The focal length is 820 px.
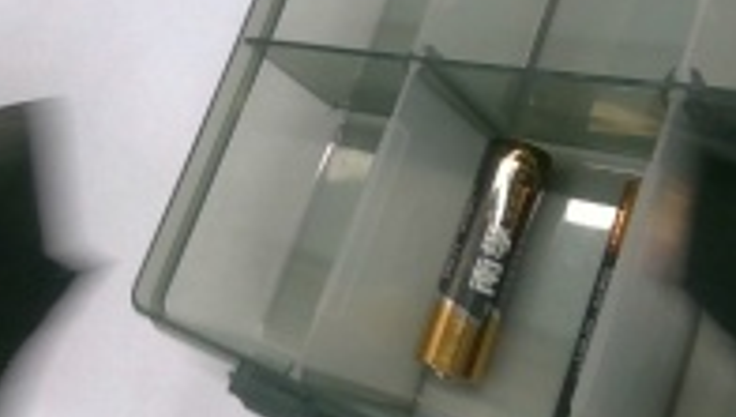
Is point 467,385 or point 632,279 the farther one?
point 467,385

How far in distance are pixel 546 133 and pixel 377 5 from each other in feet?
0.210

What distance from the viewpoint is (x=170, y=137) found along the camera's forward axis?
0.811ft

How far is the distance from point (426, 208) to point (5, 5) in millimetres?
253

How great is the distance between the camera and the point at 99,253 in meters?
0.247

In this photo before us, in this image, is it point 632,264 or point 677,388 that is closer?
point 632,264

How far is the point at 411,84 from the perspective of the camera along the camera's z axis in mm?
151

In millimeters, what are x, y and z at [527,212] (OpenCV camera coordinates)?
(32, 1, 171)

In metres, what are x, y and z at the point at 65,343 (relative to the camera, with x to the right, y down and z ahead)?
(-0.092, 0.041, 0.243)

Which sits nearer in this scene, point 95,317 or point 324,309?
point 324,309

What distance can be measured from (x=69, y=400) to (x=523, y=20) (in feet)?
0.538

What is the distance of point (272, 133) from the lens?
0.190 m

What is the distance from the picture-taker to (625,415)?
13.2cm

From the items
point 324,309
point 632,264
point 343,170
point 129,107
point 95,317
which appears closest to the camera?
point 632,264

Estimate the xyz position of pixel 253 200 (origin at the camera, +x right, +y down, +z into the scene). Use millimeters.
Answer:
(-27, -2, 190)

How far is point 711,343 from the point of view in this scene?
0.501 ft

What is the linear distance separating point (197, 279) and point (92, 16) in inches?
6.31

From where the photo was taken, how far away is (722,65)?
0.138 metres

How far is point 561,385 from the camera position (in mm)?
163

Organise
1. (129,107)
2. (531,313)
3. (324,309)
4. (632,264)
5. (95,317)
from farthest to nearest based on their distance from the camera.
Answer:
(129,107) → (95,317) → (531,313) → (324,309) → (632,264)

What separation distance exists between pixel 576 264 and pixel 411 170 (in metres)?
0.040

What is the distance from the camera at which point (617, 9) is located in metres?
0.181

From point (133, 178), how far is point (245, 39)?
0.089 metres
